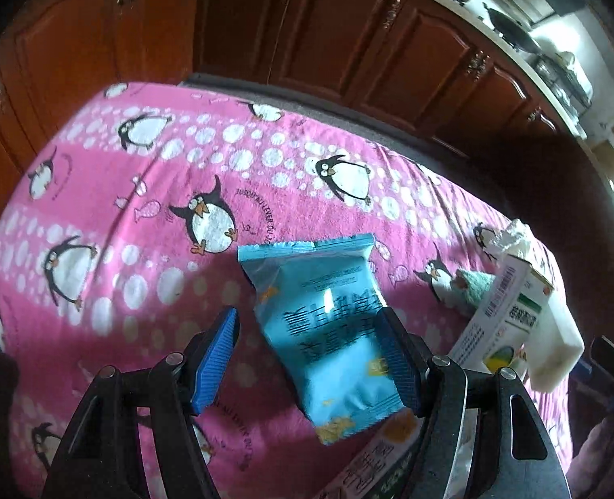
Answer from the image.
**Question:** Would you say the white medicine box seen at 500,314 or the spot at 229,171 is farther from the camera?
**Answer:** the spot at 229,171

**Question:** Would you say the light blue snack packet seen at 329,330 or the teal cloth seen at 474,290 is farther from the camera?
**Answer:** the teal cloth

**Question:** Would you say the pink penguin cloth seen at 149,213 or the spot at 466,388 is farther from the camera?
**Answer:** the pink penguin cloth seen at 149,213

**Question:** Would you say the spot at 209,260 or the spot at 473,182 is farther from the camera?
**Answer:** the spot at 473,182

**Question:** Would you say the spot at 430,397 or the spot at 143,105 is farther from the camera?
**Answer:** the spot at 143,105

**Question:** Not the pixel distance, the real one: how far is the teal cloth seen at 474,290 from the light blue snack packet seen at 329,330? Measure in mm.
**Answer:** ~122mm

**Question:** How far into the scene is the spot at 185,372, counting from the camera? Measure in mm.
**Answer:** ~69mm

